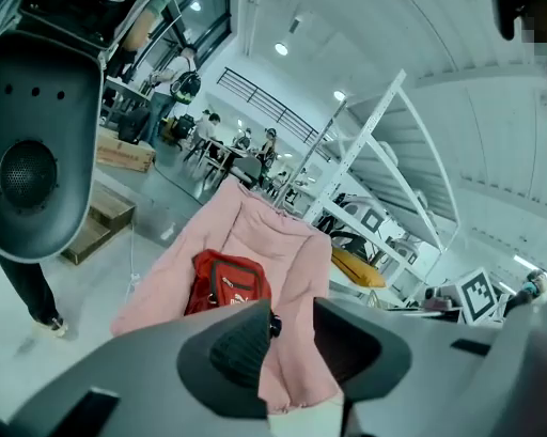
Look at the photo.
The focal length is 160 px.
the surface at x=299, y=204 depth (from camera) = 3.24 metres
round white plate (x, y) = Round white plate not found
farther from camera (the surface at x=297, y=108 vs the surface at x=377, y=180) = The surface at x=297, y=108
